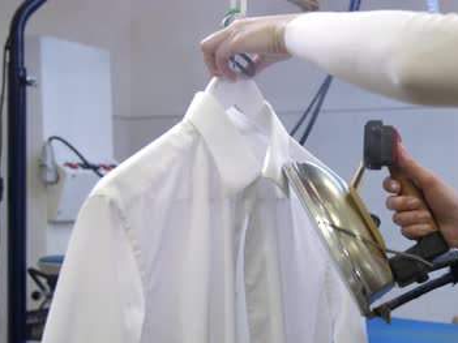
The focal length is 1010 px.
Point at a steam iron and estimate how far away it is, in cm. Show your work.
Position in the image: (366, 235)
Opposite edges: (305, 162), (415, 298)
Span in the image = sqrt((415 - 305)**2 + (298 - 162)**2) = 175 px
Physical span ~ 20.9 cm
Depth = focal length * physical span / span in the image = 1010 * 20.9 / 175 = 120.6 cm
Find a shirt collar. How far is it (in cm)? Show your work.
Position in the image: (240, 142)
Opposite edges: (192, 102), (286, 184)
Span in the image = sqrt((286 - 192)**2 + (184 - 102)**2) = 125 px
Physical span ~ 16.2 cm
Depth = focal length * physical span / span in the image = 1010 * 16.2 / 125 = 130.9 cm
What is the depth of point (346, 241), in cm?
120.3
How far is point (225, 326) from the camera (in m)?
1.288
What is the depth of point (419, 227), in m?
1.299
